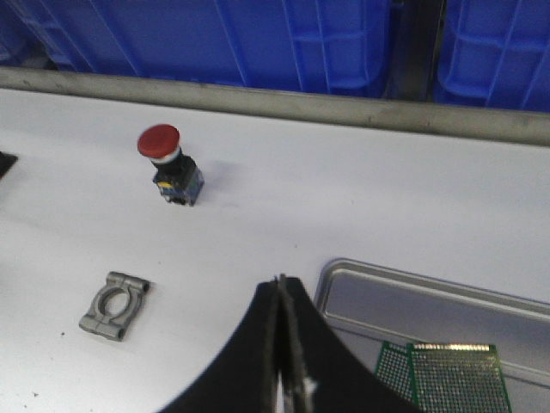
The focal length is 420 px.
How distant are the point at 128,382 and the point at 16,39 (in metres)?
0.478

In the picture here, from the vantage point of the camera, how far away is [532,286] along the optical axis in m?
0.320

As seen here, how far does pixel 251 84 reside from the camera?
46.4 centimetres

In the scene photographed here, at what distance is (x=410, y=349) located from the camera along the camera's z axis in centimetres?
30.4

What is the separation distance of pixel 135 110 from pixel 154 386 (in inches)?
13.12

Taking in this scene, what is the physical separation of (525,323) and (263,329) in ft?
0.945

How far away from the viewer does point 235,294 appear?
1.163ft

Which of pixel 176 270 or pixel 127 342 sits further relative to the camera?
pixel 176 270

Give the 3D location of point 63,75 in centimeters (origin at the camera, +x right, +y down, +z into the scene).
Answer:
(-26.5, -15.4, 54.1)

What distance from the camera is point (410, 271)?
342mm

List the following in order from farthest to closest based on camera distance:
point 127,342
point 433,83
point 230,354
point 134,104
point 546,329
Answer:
point 134,104 → point 433,83 → point 127,342 → point 546,329 → point 230,354

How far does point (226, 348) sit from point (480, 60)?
35.8 centimetres

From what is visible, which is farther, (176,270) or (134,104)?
(134,104)

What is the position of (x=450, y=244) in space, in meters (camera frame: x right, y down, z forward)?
(0.147, 0.039, 0.351)

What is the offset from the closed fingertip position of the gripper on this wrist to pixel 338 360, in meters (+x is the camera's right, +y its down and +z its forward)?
(0.009, -0.003, -0.042)

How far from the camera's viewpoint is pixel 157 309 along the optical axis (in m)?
0.358

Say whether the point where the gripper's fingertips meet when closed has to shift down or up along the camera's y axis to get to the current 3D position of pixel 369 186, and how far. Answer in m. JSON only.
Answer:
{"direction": "up", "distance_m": 0.042}

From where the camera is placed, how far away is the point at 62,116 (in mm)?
543

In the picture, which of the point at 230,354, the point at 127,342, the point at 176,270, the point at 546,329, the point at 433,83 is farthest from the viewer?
the point at 433,83

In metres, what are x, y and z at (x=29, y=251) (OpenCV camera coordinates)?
(-0.237, 0.054, 0.417)

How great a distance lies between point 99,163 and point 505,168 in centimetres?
41.7

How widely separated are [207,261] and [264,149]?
0.139m

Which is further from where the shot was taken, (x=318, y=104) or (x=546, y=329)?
(x=318, y=104)

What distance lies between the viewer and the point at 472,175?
0.388 meters

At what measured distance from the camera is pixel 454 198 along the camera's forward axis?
14.85 inches

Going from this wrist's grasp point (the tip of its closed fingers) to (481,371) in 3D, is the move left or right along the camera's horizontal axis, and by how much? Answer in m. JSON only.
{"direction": "right", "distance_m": 0.138}

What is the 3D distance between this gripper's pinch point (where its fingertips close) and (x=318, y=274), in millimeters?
242
